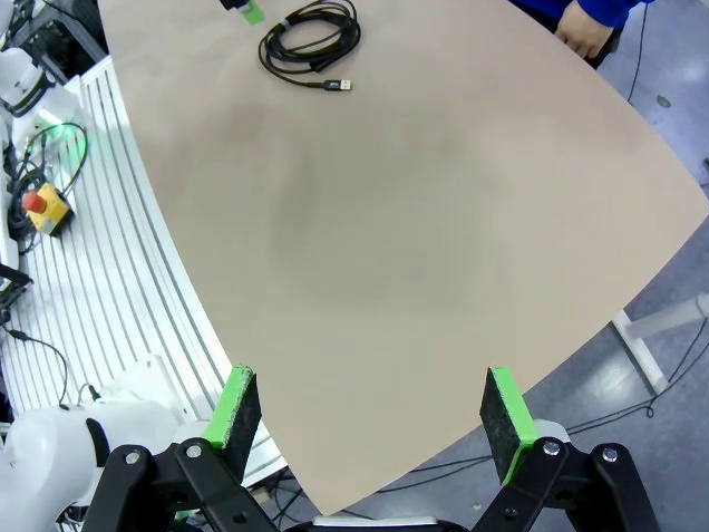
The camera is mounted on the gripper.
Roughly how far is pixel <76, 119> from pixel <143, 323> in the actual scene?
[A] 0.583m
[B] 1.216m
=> A
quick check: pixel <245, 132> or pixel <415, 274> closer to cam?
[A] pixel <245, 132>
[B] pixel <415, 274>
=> B
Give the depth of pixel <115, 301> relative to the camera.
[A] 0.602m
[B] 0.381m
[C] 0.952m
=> A
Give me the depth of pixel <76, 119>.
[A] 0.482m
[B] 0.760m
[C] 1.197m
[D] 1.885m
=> B
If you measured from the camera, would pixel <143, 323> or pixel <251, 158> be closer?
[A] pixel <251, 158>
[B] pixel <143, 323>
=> A
